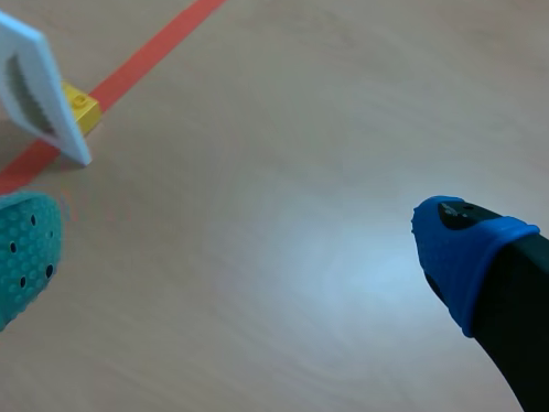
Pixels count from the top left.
1. the camera and the point at (410, 13) less than 21 in apart?
yes
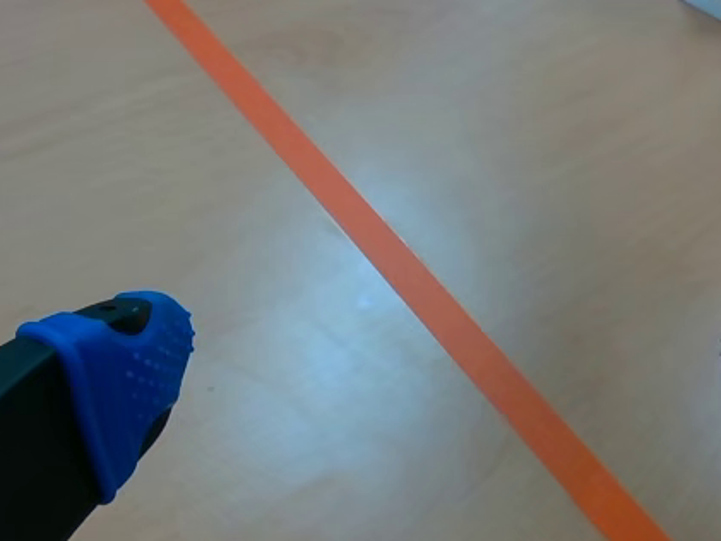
2. the camera and the point at (182, 540) less than 20 in apart?
yes
